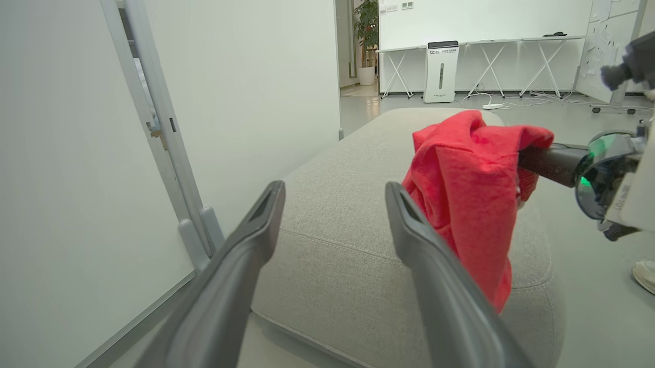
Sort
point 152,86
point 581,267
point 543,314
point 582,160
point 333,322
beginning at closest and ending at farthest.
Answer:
point 582,160 < point 543,314 < point 333,322 < point 152,86 < point 581,267

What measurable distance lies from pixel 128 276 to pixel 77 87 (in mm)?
395

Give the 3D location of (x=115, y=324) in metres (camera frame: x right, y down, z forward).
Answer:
(-0.459, 0.321, 0.519)

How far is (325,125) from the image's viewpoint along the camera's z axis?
4.044ft

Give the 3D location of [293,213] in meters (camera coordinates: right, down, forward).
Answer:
(-0.058, 0.065, 0.437)

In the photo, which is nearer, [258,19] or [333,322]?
[333,322]

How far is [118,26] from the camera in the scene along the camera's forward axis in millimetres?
461

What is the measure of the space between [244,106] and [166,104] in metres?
0.237

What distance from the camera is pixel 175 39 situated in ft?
1.826

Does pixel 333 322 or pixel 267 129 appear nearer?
pixel 333 322

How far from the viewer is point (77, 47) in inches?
16.21

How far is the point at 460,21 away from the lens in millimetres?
2614

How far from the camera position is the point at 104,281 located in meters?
0.491

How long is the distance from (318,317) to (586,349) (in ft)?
1.786

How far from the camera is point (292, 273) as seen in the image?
405 mm

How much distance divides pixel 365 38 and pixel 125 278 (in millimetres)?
4566

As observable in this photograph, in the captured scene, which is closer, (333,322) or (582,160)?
(582,160)

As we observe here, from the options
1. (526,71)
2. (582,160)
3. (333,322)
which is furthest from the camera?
(526,71)

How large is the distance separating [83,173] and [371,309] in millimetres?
554

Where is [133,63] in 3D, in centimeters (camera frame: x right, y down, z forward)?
(-39.7, -23.2, 49.6)

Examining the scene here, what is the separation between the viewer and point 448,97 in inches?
107.80

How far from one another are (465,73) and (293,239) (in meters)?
3.198

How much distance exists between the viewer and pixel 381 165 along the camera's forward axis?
0.540m
